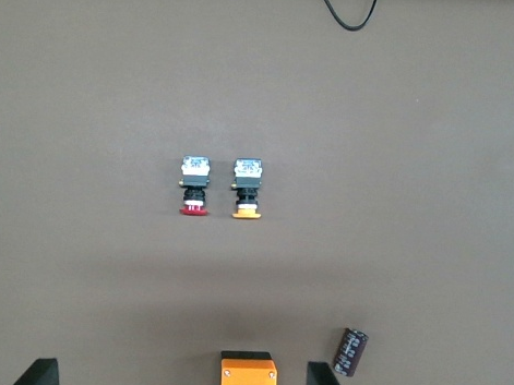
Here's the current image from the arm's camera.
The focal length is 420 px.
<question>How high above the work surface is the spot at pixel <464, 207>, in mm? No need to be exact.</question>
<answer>Around 0 millimeters.</answer>
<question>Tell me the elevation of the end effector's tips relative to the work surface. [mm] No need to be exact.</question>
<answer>Around 438 millimeters.</answer>
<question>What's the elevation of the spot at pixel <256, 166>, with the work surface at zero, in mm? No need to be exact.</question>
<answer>Around 26 millimeters.</answer>
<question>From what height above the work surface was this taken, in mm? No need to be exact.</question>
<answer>Around 598 millimeters.</answer>
